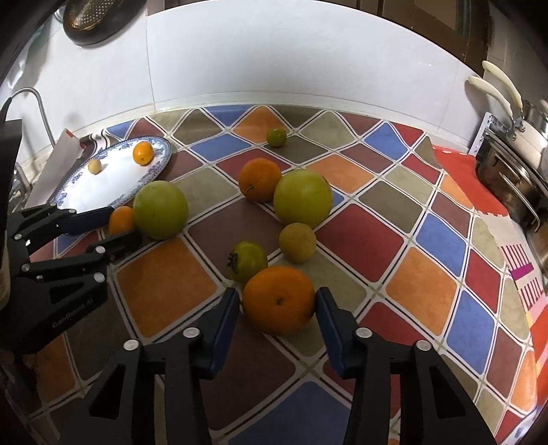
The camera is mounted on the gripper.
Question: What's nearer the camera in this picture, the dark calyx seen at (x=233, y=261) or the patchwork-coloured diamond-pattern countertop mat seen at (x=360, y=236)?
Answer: The dark calyx

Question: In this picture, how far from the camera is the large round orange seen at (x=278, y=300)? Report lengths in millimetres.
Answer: 104 mm

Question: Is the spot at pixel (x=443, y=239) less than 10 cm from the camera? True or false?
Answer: False

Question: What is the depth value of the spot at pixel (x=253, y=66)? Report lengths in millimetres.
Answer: 259 mm

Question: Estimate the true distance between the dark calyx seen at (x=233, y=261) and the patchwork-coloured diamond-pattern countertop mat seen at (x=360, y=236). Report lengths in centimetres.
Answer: 11.4 cm

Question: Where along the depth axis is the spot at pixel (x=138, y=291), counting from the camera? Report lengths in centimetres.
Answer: 13.2 cm

